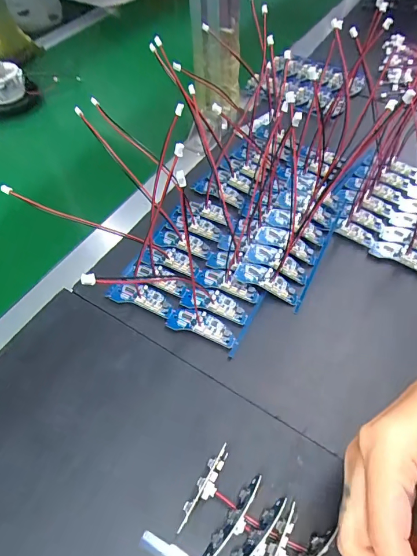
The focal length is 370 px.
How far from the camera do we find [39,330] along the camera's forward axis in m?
0.35

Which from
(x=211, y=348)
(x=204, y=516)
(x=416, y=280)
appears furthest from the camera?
(x=416, y=280)

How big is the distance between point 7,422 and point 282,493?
224 millimetres

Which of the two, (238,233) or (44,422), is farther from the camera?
(238,233)

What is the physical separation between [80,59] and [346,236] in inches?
33.48

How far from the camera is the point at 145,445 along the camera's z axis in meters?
0.29

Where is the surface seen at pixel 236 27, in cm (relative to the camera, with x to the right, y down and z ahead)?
(3.1, -27.8, 41.5)

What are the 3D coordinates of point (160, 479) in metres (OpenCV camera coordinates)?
(-0.036, 0.151, 0.279)

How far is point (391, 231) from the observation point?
404mm

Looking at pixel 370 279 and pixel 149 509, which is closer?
pixel 149 509

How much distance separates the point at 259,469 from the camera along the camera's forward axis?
0.919ft

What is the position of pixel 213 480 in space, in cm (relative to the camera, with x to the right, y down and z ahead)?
(0.4, 14.8, 27.2)

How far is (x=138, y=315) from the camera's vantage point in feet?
1.16

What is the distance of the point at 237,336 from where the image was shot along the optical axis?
1.109ft

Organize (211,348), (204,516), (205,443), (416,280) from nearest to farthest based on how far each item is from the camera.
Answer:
(204,516) → (205,443) → (211,348) → (416,280)

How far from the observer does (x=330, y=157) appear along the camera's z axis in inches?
18.53

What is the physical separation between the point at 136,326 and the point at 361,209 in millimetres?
279

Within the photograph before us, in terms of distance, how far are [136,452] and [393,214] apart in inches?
14.10

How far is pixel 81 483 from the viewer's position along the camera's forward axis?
0.28m

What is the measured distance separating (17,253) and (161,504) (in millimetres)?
736

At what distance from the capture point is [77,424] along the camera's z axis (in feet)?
1.01

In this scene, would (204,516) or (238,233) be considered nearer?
(204,516)

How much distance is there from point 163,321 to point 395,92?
1.647 ft
